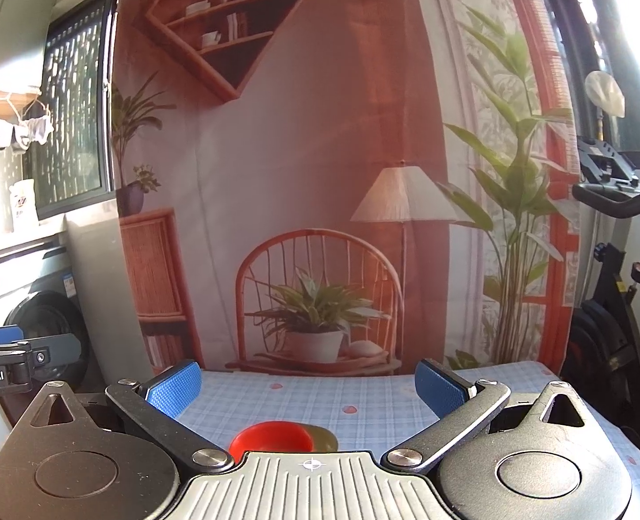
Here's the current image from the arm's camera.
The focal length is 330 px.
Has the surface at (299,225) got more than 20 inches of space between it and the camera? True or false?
True
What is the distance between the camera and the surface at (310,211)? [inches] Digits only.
29.5
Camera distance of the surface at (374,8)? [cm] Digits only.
62.0
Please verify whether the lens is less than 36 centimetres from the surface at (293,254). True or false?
False
